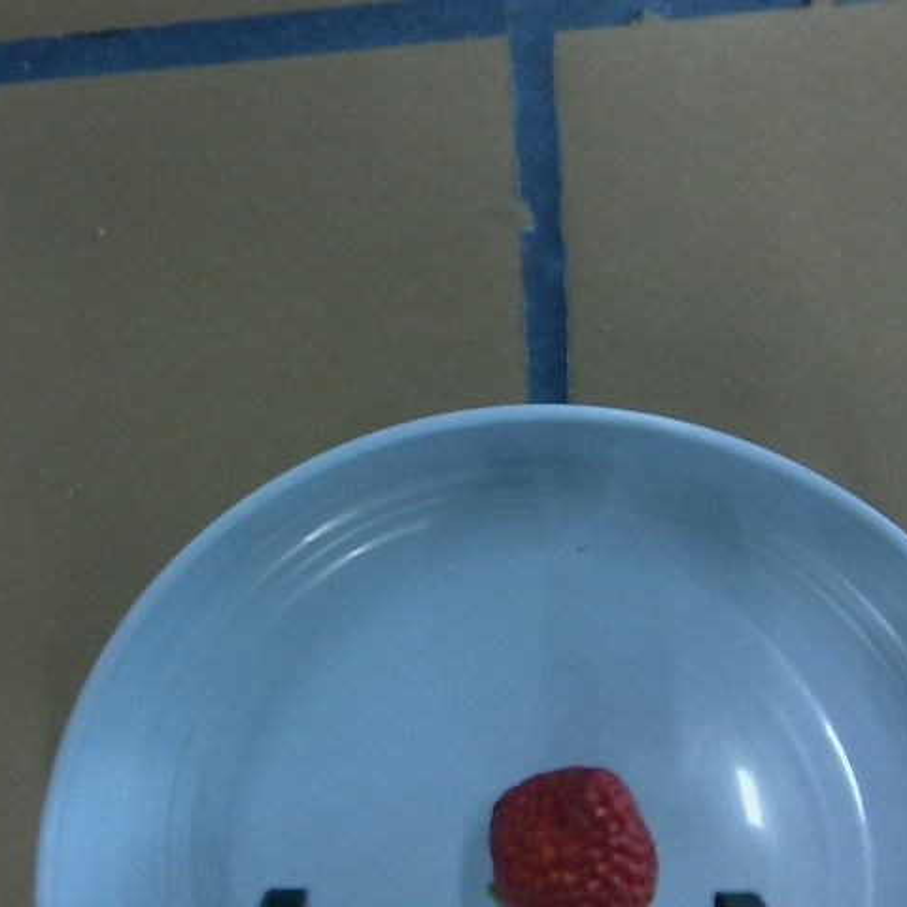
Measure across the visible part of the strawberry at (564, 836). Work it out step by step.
Real span: about 3.3 cm
Opposite edges: (490, 836), (650, 836)
Span in the image = 650 - 490 = 160 px
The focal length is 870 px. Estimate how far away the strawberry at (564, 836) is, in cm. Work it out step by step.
Distance = focal length * real span / span in the image = 870 * 3.3 / 160 = 17.9 cm
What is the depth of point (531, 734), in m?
0.185
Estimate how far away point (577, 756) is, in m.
0.184
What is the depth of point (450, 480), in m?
0.173
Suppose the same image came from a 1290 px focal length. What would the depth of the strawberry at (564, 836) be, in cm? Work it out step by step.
Distance = focal length * real span / span in the image = 1290 * 3.3 / 160 = 26.6 cm
